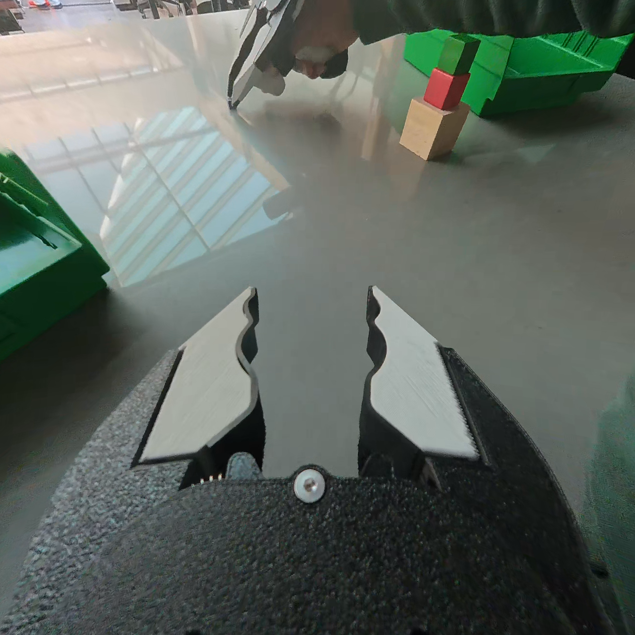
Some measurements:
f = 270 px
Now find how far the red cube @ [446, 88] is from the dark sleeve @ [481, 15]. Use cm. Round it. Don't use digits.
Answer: six centimetres
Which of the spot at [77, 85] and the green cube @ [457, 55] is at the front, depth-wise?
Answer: the green cube @ [457, 55]
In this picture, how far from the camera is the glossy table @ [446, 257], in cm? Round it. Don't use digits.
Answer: twenty-six centimetres
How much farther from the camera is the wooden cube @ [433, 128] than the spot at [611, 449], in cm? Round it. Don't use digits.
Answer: fifteen centimetres
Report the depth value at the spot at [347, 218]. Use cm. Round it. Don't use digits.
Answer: twenty-eight centimetres
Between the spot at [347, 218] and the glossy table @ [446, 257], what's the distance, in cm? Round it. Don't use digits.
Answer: eleven centimetres
